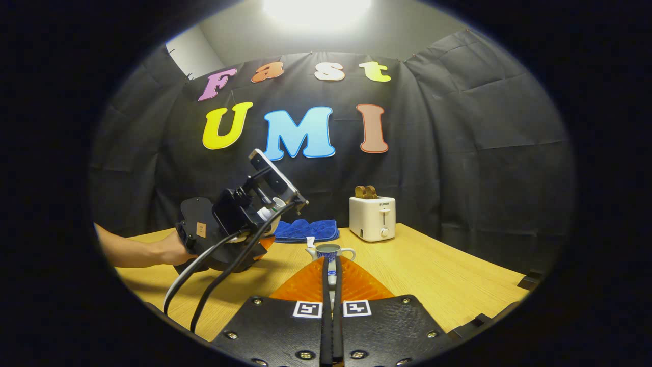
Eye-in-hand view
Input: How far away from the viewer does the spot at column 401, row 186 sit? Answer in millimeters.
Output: 748 millimeters
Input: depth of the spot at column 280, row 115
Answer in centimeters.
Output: 74.7 centimeters
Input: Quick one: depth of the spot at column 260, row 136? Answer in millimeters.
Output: 738 millimeters
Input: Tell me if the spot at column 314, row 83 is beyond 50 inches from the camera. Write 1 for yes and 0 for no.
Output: 0
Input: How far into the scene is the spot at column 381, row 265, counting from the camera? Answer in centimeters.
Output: 32.9 centimeters
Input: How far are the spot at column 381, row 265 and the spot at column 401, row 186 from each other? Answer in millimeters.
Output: 528 millimeters
